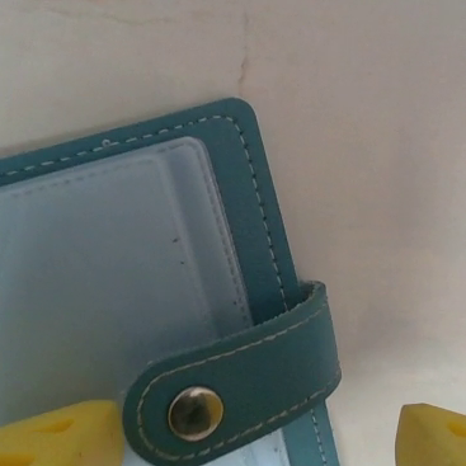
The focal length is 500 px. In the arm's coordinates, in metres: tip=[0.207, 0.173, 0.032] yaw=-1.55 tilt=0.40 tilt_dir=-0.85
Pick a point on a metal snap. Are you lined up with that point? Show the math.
Metal snap: at (196, 410)
Spot straight below the gripper: (261, 427)
Offset right in the image ≈ -0.013 m
Offset up in the image ≈ 0.006 m
Image right, in the arm's axes = (cos(yaw), sin(yaw)) = (cos(-1.55), sin(-1.55)) = (0.021, -1.000)
Image up, in the arm's axes = (-sin(yaw), cos(yaw)) = (1.000, 0.021)
Move = offset right * image right + offset up * image up = -0.013 * (0.021, -1.000) + 0.006 * (1.000, 0.021) = (0.006, 0.013) m
Goal = tip + move = (0.207, 0.173) + (0.006, 0.013) = (0.213, 0.186) m
Length of the move = sqrt(0.006^2 + 0.013^2) = 0.014 m
Lined up (within 0.02 m)? 0.014 < 0.02, so yes
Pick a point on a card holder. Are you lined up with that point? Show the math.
Card holder: at (113, 262)
Spot straight below the gripper: (261, 427)
Offset right in the image ≈ -0.024 m
Offset up in the image ≈ 0.030 m
Image right, in the arm's axes = (cos(yaw), sin(yaw)) = (cos(-1.55), sin(-1.55)) = (0.021, -1.000)
Image up, in the arm's axes = (-sin(yaw), cos(yaw)) = (1.000, 0.021)
Move = offset right * image right + offset up * image up = -0.024 * (0.021, -1.000) + 0.030 * (1.000, 0.021) = (0.029, 0.025) m
Goal = tip + move = (0.207, 0.173) + (0.029, 0.025) = (0.236, 0.198) m
Length of the move = sqrt(0.029^2 + 0.025^2) = 0.038 m
Lined up (within 0.02 m)? 0.038 >= 0.02, so no
